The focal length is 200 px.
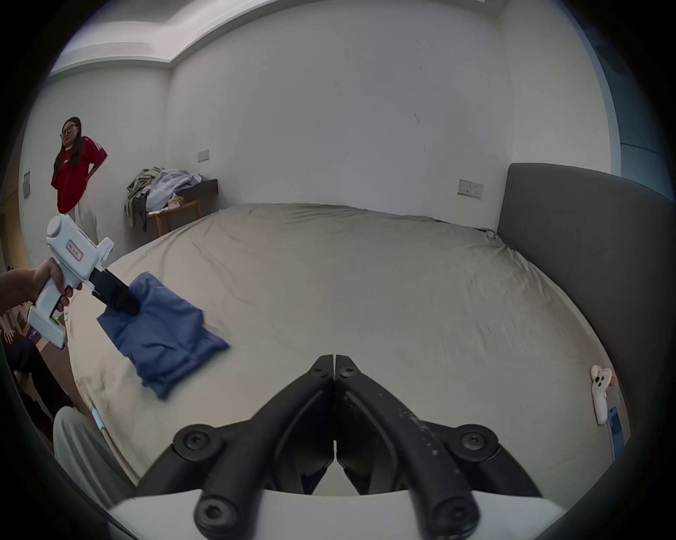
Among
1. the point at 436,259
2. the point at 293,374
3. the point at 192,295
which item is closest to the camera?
the point at 293,374

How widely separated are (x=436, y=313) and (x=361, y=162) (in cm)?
108.2

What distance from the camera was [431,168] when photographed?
1.046 meters

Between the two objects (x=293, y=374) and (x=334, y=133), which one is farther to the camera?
(x=334, y=133)

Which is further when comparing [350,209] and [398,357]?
[350,209]

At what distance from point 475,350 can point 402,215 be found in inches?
41.03

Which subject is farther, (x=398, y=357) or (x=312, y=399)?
(x=398, y=357)

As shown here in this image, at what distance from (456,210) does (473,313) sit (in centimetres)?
97.6

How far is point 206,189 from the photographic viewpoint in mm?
1356

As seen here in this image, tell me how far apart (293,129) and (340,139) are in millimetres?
350

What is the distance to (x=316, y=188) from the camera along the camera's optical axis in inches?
51.11

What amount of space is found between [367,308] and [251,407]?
0.951 ft

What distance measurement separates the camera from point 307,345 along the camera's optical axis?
324mm

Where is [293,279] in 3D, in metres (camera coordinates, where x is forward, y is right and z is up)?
(0.504, -0.114, -0.023)

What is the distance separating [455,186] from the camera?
104.9 cm

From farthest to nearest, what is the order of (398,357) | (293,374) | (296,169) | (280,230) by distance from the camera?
(296,169)
(280,230)
(398,357)
(293,374)

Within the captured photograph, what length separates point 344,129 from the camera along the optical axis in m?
1.066

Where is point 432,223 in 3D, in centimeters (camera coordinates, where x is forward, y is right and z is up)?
(110.8, 57.1, 28.9)

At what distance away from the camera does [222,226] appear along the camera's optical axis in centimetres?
91.2

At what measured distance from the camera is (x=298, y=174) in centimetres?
128.0

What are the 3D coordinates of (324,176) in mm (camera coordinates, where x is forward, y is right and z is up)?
(1245, -92, 633)

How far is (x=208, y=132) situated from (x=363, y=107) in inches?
53.88

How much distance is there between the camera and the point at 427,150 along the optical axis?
1000 millimetres
